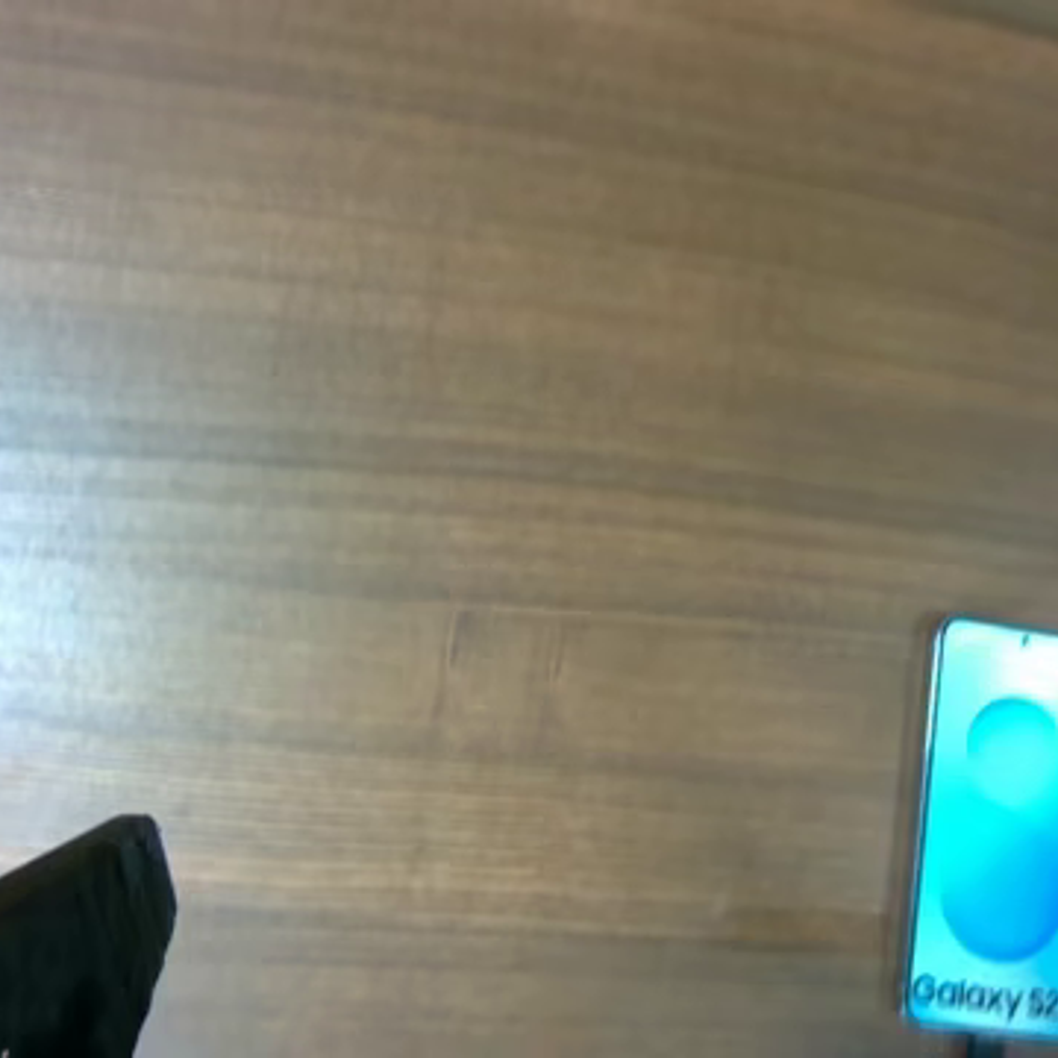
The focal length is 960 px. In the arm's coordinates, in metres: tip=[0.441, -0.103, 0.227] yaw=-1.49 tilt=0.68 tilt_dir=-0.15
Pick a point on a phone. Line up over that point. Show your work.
Phone: at (1012, 830)
Where the gripper would land: (504, 764)
Error right in the image ≈ 0.186 m
Error up in the image ≈ -0.023 m
Image right, in the arm's axes = (cos(yaw), sin(yaw)) = (cos(-1.49), sin(-1.49)) = (0.081, -0.997)
Image up, in the arm's axes = (-sin(yaw), cos(yaw)) = (0.997, 0.081)
Move = error right × image right + error up × image up = 0.186 × (0.081, -0.997) + (-0.023) × (0.997, 0.081) = (-0.008, -0.187) m
Goal = tip + move = (0.441, -0.103) + (-0.008, -0.187) = (0.433, -0.290) m
Distance to move = √((-0.008)² + (-0.187)²) = 0.187 m
Lined up already (within 0.02 m)? 0.187 ≥ 0.02, so no
